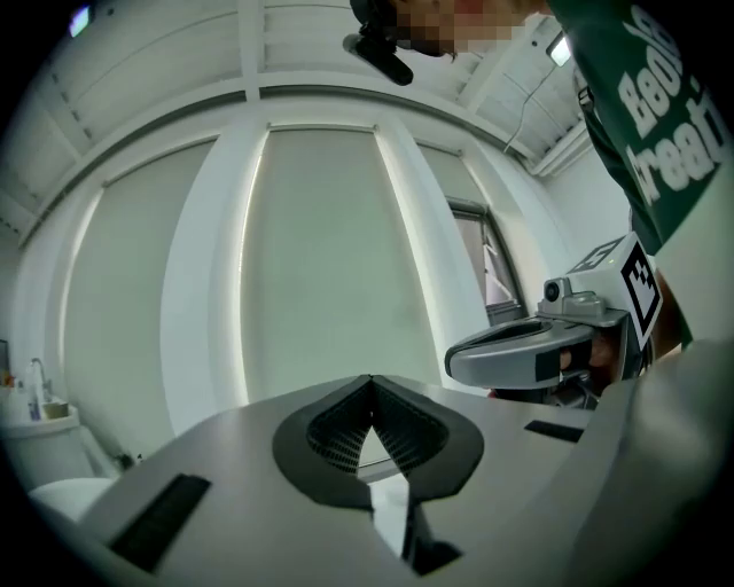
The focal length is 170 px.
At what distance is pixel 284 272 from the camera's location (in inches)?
24.30

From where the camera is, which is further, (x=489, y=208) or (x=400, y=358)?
(x=489, y=208)

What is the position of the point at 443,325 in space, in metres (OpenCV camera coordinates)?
(0.290, 0.122, 0.631)

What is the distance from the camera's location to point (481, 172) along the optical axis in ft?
3.57

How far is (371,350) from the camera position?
60.9cm

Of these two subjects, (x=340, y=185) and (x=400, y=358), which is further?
(x=340, y=185)

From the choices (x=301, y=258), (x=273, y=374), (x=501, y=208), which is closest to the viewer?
(x=273, y=374)

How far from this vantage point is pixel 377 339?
2.047ft

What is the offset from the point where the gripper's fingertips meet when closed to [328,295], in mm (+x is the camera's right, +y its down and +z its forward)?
(-154, -47, 520)

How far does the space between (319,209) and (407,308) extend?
584 millimetres

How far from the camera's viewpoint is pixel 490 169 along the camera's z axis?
1.00 meters

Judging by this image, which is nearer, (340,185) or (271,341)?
(271,341)

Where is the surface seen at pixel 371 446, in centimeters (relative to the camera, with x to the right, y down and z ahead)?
(1.1, 55.8, 50.9)

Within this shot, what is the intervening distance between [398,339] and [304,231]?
1.912 feet

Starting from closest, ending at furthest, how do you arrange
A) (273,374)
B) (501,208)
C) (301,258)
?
(273,374)
(301,258)
(501,208)

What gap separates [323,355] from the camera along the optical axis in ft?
1.87

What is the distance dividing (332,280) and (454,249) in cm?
47.2

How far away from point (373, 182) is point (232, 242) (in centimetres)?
73.3

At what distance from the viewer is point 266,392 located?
0.49 meters

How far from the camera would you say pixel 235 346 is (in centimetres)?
49.4

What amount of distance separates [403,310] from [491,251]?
985mm

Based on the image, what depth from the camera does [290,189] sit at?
2.358 ft

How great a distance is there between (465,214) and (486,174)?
1.429 ft

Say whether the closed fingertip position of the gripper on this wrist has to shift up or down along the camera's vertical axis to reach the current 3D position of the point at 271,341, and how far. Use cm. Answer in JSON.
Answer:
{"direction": "down", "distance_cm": 11.2}

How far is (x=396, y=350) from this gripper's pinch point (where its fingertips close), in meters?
0.55

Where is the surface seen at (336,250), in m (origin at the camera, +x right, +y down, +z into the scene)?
(-0.127, -0.175, 0.685)

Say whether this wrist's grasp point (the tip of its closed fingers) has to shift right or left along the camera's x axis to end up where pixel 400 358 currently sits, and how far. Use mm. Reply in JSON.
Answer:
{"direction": "right", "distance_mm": 115}
